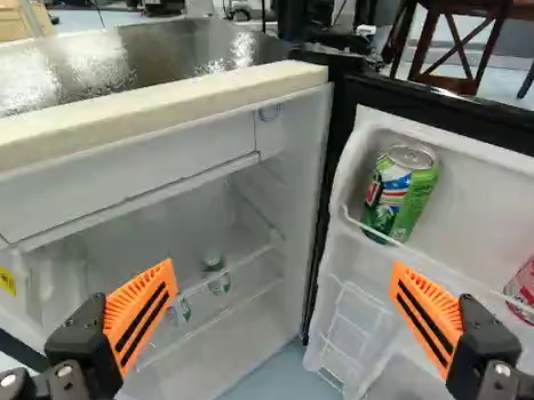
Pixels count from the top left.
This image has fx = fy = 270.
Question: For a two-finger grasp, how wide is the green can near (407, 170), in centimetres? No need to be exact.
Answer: around 6 centimetres

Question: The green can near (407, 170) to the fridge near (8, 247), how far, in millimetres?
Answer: around 404 millimetres

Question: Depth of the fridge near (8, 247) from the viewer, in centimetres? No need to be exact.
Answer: around 27 centimetres

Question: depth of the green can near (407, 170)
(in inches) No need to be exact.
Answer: around 11 inches

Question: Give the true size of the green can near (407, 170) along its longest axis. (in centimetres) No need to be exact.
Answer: around 11 centimetres

